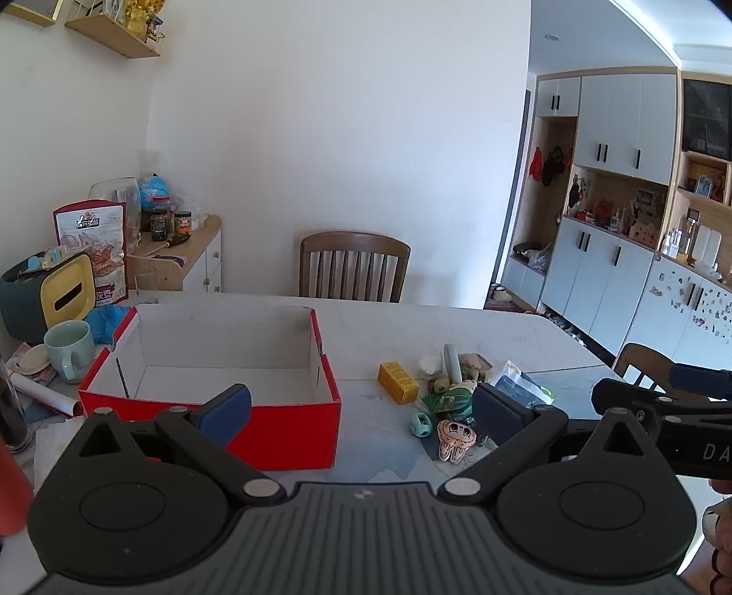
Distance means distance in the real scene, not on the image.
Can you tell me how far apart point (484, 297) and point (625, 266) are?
1224 millimetres

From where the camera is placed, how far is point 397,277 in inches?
56.35

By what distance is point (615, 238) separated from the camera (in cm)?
194.2

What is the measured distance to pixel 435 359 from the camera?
567mm

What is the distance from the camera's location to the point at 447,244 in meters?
1.54

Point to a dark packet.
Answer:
[517,389]

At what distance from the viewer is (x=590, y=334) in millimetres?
2196

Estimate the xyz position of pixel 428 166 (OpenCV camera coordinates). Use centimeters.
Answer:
(28.5, -59.0, 136.4)

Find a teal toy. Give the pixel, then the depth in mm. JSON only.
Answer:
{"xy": [421, 424], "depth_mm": 429}

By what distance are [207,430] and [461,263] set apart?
1.61 m

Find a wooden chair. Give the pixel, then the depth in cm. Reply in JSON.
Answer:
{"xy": [352, 265], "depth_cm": 142.1}

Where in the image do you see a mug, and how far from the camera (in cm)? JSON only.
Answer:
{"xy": [71, 350], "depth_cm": 35.7}

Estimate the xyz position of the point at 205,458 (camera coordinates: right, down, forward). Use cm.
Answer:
(-3.6, 3.6, 6.8)

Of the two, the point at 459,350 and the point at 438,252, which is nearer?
the point at 459,350

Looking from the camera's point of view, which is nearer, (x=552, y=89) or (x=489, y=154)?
(x=489, y=154)

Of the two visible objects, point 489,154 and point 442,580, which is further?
point 489,154

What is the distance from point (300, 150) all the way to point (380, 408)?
3.590ft

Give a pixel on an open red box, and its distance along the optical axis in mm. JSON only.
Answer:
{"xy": [293, 433], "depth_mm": 327}

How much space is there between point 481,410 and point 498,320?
773 millimetres

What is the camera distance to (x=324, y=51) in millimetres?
1068

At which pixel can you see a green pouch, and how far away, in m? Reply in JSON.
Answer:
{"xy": [453, 403], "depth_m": 0.423}

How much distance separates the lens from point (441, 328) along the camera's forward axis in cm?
74.5

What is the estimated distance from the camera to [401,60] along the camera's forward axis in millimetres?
1138
